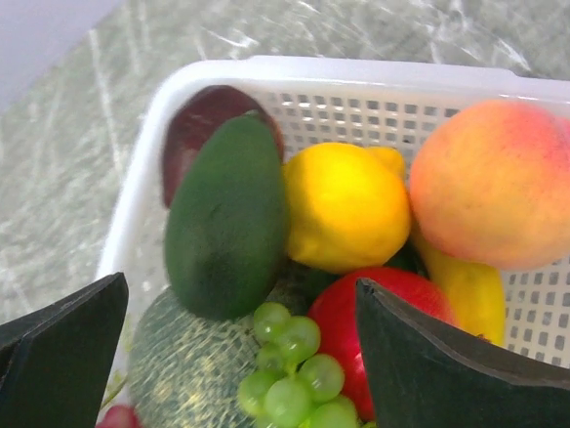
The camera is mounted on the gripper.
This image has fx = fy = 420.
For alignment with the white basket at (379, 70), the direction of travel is right.
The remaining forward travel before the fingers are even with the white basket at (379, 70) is 0.130 m.
